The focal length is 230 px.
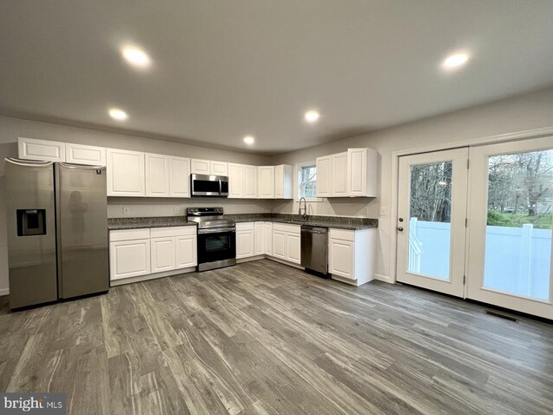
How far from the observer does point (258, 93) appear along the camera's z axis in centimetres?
262

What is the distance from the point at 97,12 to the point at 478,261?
14.8 ft

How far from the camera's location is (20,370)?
5.93ft

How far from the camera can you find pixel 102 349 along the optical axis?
2.07m

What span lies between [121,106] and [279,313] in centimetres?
330

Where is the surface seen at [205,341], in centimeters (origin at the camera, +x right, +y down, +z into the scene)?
(-68, 129, 220)

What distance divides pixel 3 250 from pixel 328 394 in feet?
15.6

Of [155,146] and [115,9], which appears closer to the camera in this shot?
[115,9]

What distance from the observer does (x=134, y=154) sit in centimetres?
395

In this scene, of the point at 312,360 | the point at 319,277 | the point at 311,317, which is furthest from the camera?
the point at 319,277

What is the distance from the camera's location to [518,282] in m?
2.71

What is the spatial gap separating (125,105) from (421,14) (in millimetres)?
3217

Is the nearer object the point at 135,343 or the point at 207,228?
the point at 135,343

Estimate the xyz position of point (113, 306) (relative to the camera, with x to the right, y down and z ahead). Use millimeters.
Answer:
(-2091, 1276, 2951)

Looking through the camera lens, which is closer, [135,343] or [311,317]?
[135,343]

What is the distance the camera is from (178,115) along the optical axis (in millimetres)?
3264

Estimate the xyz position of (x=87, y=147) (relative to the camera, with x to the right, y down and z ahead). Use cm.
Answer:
(-289, -92, 352)

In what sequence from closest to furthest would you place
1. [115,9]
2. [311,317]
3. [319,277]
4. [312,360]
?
[115,9], [312,360], [311,317], [319,277]

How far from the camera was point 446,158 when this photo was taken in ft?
10.5

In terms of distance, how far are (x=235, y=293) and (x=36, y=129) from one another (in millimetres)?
3867

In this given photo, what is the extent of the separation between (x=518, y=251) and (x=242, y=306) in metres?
3.39

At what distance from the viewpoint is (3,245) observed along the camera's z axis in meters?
3.36

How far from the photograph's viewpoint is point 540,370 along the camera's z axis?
1826 millimetres
